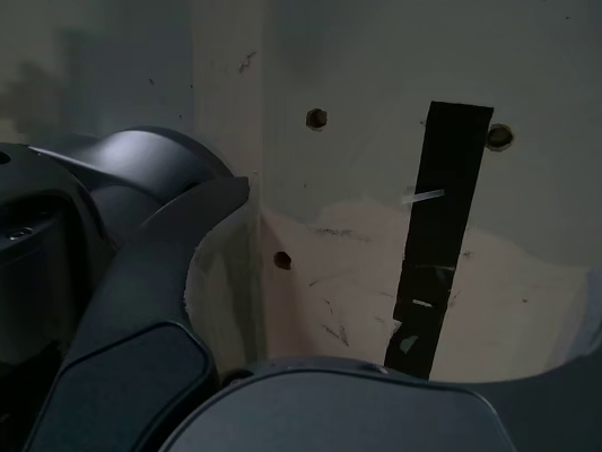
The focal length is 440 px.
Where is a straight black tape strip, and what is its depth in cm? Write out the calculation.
Pixel: (454, 139)
Edge pixels: (409, 232), (461, 244)
Size in pixels = √((461 − 409)² + (244 − 232)²) = 53 px
Physical size ≈ 2.0 cm
Distance from the camera = focal length × physical size ÷ size in pixels = 440 × 2.0 ÷ 53 = 16.6 cm
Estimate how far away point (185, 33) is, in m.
0.187
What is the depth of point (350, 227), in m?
0.189
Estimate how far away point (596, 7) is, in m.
0.130
